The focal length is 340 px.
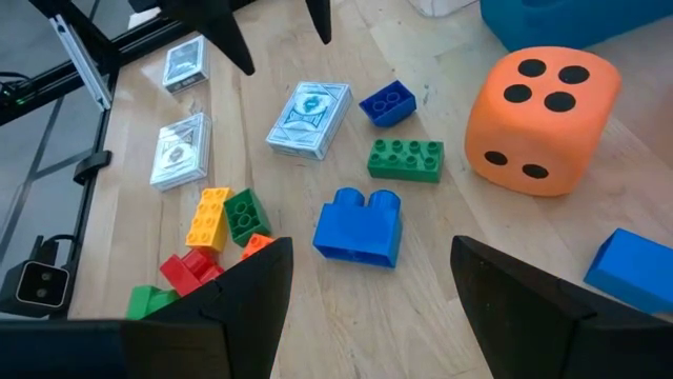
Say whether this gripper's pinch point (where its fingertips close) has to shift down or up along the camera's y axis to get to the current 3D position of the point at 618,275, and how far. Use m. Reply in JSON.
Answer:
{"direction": "down", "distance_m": 0.031}

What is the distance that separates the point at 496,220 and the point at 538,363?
219 millimetres

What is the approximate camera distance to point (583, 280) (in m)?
0.23

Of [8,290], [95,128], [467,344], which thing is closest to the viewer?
[467,344]

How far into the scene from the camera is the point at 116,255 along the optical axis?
0.38 metres

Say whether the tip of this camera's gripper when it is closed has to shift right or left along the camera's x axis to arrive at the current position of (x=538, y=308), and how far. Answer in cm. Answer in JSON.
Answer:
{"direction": "right", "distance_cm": 2.8}

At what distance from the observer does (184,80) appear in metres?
0.49

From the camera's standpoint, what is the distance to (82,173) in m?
0.47

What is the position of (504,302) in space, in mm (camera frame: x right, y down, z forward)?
(37, 25, 76)

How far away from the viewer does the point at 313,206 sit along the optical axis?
1.074 ft

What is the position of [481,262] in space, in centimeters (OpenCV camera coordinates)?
(3.6, 1.8, 8.5)

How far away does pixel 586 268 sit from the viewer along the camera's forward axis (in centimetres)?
23.1

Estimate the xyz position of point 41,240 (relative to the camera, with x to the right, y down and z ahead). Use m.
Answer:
(-0.334, 0.055, 0.377)

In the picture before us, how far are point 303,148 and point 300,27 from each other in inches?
9.61

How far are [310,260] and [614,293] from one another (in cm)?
21.8

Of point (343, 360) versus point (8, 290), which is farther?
point (8, 290)

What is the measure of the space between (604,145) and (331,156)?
0.24 meters

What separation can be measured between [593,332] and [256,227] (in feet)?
0.92

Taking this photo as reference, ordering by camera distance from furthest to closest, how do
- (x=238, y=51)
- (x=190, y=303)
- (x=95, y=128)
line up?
1. (x=95, y=128)
2. (x=238, y=51)
3. (x=190, y=303)

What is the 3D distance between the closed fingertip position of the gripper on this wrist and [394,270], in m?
0.17

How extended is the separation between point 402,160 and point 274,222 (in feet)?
0.45

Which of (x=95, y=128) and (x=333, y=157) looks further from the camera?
(x=95, y=128)

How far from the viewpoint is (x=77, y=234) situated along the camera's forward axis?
0.42 meters

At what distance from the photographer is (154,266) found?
0.35 m

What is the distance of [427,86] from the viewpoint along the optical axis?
14.13 inches

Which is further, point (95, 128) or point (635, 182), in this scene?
point (95, 128)

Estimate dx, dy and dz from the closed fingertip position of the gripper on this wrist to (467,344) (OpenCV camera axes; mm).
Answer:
(78, 86, 122)
